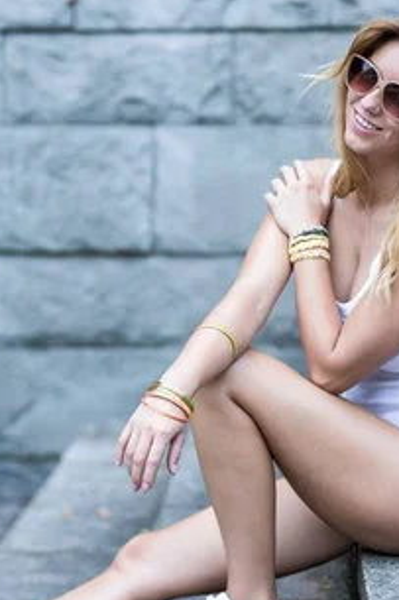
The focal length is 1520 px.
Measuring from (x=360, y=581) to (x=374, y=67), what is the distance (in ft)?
3.51

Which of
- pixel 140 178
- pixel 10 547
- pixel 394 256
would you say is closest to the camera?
pixel 394 256

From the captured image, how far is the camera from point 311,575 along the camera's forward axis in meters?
3.93

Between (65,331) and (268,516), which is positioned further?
(65,331)

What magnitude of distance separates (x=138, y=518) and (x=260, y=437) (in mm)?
2019

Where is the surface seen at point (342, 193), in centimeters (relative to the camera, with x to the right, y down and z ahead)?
(32, -23, 337)

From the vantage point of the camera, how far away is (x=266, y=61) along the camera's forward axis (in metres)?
5.62

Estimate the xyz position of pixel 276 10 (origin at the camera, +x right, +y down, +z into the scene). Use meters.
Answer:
(0.28, -1.06, 5.59)

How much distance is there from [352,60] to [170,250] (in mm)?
2603

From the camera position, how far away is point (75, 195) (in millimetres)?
5727

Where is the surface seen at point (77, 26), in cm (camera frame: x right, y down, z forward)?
(-46, -102, 566)

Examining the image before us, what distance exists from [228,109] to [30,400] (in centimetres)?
136

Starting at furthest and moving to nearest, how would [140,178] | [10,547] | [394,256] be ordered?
[140,178]
[10,547]
[394,256]

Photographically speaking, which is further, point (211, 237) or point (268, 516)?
point (211, 237)

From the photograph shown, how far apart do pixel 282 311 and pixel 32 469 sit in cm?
117

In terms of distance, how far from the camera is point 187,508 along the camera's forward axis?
181 inches

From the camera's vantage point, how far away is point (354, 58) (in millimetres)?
3182

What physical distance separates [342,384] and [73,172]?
9.03ft

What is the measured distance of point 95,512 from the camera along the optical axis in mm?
5077

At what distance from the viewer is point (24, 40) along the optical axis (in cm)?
568

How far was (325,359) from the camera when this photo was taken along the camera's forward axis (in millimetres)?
3115

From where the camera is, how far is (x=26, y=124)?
572cm

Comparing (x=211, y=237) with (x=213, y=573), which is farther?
(x=211, y=237)
